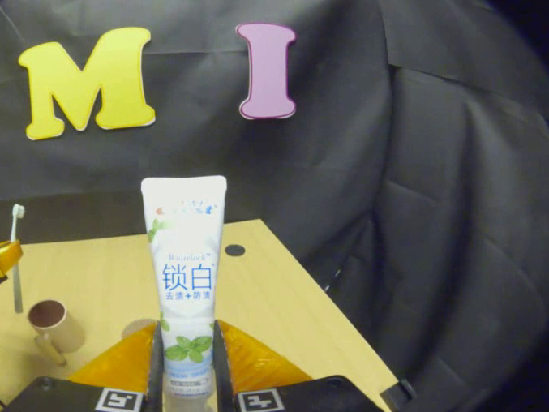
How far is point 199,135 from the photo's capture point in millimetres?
612

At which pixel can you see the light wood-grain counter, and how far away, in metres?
(288, 305), 0.506 metres

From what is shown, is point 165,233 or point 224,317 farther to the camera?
point 224,317

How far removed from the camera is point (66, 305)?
379mm

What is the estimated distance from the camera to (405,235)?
2.498ft

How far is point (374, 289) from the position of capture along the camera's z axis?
34.92 inches

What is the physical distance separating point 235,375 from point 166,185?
0.100 metres

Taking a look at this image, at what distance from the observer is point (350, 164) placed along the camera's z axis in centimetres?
80.3

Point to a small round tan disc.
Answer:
(132, 325)

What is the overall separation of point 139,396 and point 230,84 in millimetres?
675

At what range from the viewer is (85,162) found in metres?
0.514

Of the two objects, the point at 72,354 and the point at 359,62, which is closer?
the point at 72,354

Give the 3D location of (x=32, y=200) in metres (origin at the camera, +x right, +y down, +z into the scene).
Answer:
(-0.622, -0.018, 0.461)

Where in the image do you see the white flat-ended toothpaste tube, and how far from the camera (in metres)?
(184, 264), 0.111 metres

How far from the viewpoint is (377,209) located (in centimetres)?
86.5

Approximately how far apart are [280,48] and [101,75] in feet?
1.543

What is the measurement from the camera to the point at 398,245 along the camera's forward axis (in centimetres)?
79.1

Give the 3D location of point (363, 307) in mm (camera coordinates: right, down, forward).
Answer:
(388, 442, 929)

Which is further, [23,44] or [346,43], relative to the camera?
[346,43]

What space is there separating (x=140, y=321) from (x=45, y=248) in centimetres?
42.4

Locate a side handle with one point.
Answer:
(49, 346)
